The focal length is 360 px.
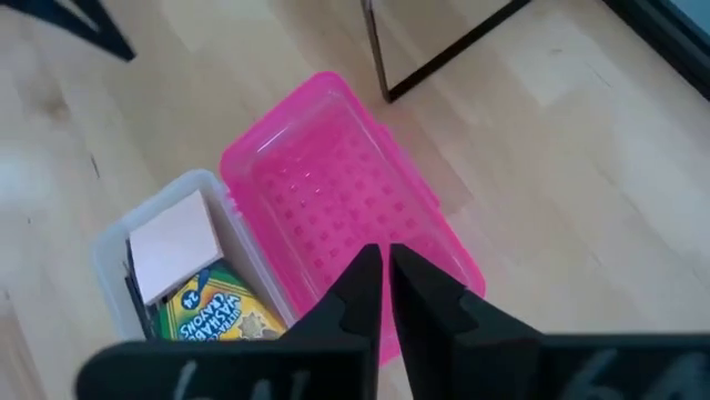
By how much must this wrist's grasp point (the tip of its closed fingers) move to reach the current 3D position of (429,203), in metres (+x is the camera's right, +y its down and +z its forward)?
(0.047, -0.015, 0.164)

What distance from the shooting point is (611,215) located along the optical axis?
0.918 ft

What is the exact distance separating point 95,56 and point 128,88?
0.06m

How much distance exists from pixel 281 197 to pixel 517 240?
20.4 cm

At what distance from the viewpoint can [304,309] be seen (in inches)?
11.37

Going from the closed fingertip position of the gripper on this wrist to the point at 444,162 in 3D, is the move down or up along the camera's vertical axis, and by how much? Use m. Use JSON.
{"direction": "up", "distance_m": 0.050}

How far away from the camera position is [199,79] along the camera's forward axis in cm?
36.3

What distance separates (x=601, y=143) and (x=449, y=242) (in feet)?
0.49

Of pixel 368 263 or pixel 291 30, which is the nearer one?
pixel 368 263

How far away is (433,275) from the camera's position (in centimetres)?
8.2

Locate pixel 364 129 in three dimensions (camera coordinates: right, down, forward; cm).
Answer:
(0.9, -6.0, 30.6)

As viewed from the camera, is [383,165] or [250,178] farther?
[250,178]

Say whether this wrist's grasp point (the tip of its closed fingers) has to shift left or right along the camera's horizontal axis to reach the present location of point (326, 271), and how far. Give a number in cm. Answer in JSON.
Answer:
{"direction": "left", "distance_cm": 3.4}

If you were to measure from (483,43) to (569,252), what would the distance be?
7.63 inches

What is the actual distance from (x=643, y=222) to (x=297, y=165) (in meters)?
0.28

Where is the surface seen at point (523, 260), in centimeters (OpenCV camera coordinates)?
(13.5, 4.8, 28.5)

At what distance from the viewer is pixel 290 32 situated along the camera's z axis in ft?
1.17

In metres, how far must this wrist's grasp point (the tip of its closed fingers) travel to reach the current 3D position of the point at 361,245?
0.19

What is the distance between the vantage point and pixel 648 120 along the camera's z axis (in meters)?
0.29

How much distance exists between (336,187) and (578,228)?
19.8 centimetres

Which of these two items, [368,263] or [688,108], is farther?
[688,108]

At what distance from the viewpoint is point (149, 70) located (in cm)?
37.6

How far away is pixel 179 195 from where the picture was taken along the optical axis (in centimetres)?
31.8

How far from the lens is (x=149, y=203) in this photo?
0.31 metres

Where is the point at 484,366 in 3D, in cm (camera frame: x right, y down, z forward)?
(1.9, 2.4, 5.1)
